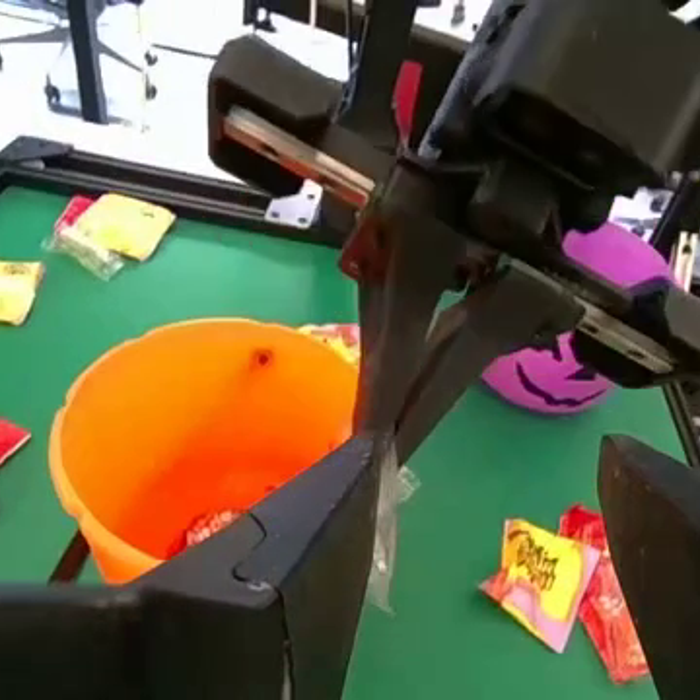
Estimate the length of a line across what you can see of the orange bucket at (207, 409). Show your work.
True size ≈ 16.9 cm
Edge pixels: (63, 501), (320, 343)
Apparent size = √((320 − 63)² + (501 − 343)²) = 302 px
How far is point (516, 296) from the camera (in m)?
0.19
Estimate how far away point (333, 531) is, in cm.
7.5
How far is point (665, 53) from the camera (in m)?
0.15
